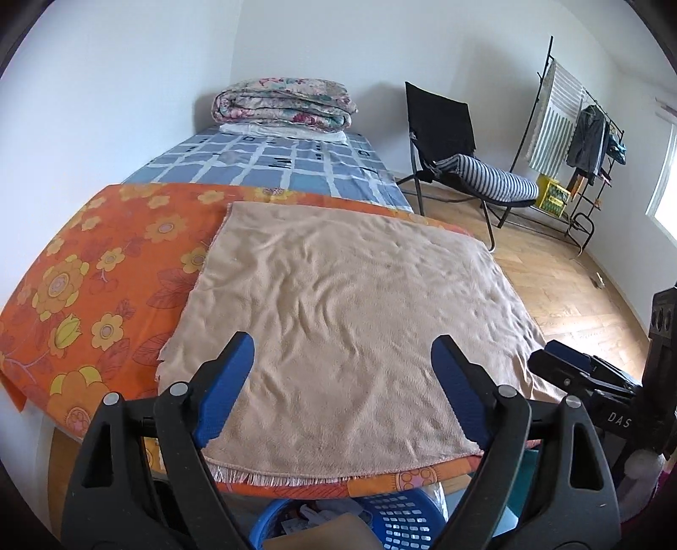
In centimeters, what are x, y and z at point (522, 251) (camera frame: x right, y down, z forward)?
(125.9, -10.9, 147.6)

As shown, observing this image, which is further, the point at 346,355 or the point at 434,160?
the point at 434,160

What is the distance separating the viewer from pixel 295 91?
1.03 metres

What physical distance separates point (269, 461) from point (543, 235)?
2.67 meters

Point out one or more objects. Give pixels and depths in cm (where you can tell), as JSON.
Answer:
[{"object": "clothes rack", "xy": [547, 58]}, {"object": "blue checked sheet", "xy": [279, 163], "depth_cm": 87.2}, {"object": "tan blanket", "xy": [339, 322], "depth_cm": 35.4}, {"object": "striped cushion", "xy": [491, 182], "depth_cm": 95.5}, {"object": "blue perforated basket", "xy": [394, 523]}, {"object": "folded quilt", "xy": [284, 106], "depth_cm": 110.3}]

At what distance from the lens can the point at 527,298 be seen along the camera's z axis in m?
1.07

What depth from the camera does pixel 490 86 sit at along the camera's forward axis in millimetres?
1403

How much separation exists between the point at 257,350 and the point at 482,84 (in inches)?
87.00

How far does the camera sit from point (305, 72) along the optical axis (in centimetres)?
139.0

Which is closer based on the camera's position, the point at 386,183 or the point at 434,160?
the point at 386,183

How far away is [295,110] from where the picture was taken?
1.13 metres

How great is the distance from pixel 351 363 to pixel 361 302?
0.352 feet

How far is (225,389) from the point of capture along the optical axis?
0.09 meters

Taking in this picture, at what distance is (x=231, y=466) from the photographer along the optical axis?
0.19 metres

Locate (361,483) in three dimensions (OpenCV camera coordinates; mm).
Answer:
(23, 227, 204)

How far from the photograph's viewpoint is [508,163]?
176.2cm

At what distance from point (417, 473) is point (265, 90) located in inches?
55.84
